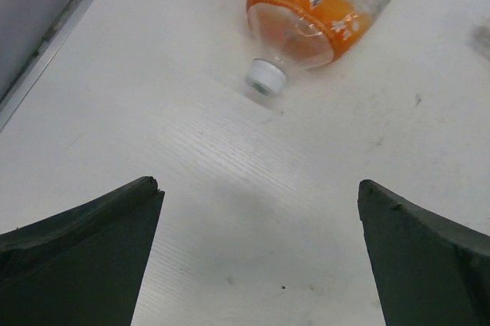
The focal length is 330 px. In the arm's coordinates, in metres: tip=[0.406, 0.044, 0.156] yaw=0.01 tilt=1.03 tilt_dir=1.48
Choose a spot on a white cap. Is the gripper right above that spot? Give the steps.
White cap: at (264, 77)
Going straight down, the gripper lands at: (238, 188)
Gap right in the picture ≈ 0.015 m
Gap up in the picture ≈ 0.083 m
Picture right, in the arm's axes = (cos(yaw), sin(yaw)) = (cos(0.01), sin(0.01)) = (1.000, 0.010)
Picture up, in the arm's axes = (-sin(yaw), cos(yaw)) = (-0.010, 1.000)
Move = gap right * picture right + gap up * picture up = 0.015 * (1.000, 0.010) + 0.083 * (-0.010, 1.000) = (0.014, 0.083) m
Target = tip + move = (0.406, 0.044) + (0.014, 0.083) = (0.420, 0.127) m
Length of the move = sqrt(0.014^2 + 0.083^2) = 0.084 m
Lined up (within 0.02 m)? 0.084 >= 0.02, so no
